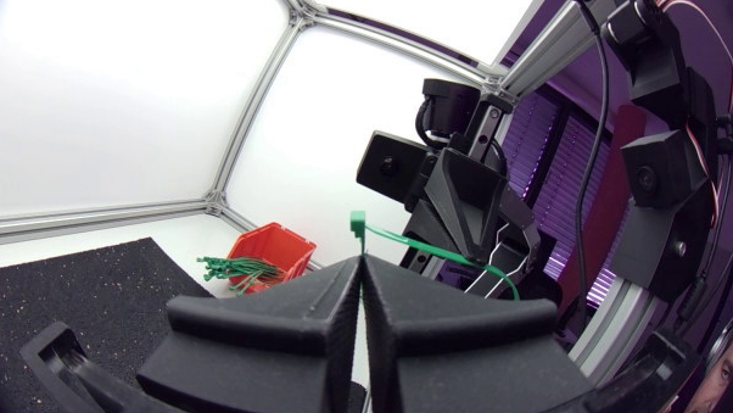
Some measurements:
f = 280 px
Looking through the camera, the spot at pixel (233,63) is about 66.4 centimeters away.
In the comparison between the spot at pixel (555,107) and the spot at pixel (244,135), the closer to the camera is the spot at pixel (244,135).
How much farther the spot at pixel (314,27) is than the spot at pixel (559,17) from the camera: 48.6 centimeters.
